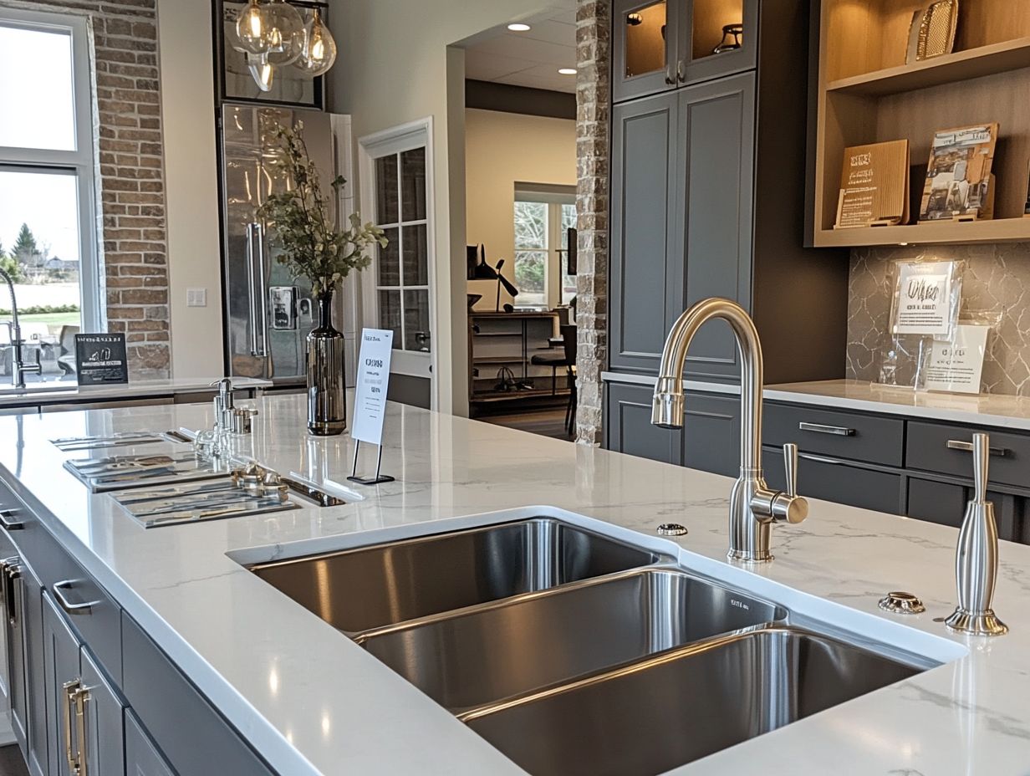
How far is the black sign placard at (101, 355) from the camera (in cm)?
443.0
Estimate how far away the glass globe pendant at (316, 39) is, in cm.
286.3
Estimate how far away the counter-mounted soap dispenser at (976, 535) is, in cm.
100.1
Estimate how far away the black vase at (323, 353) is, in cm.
246.1
